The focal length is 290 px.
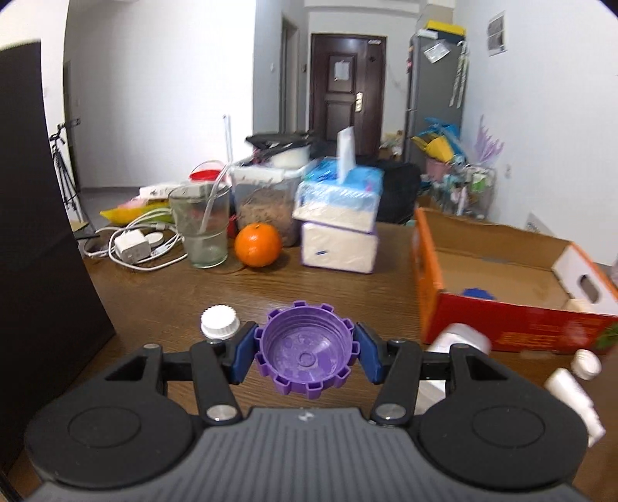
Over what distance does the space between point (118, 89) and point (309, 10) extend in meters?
3.095

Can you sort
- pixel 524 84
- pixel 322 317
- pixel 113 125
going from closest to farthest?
pixel 322 317
pixel 524 84
pixel 113 125

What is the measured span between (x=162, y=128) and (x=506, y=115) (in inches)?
124.48

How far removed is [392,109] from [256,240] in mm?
4538

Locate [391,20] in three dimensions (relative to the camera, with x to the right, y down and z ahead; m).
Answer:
(1.290, -3.655, 3.194)

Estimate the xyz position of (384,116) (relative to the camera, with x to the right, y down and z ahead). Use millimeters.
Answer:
(1216, -2252, 4109)

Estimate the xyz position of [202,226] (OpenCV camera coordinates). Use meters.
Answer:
(-0.144, -0.043, 0.376)

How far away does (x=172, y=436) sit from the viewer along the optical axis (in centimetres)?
4.7

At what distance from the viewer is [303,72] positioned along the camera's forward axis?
12.144ft

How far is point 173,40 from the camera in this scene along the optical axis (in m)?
2.064

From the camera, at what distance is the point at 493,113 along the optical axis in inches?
65.85

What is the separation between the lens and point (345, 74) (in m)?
3.896

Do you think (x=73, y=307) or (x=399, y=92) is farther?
(x=399, y=92)

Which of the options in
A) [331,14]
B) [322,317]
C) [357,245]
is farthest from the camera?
[331,14]

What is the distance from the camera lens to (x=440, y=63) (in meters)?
2.167

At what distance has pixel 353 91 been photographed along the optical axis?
401.4 cm

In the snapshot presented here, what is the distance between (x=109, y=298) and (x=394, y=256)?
0.436m

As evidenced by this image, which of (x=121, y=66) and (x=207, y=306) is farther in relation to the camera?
(x=121, y=66)

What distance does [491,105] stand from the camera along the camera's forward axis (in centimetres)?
169.2

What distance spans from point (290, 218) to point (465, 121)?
277.7 cm

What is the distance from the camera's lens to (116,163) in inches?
115.09

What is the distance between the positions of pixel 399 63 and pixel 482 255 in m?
4.500

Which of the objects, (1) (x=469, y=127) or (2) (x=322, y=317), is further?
(1) (x=469, y=127)
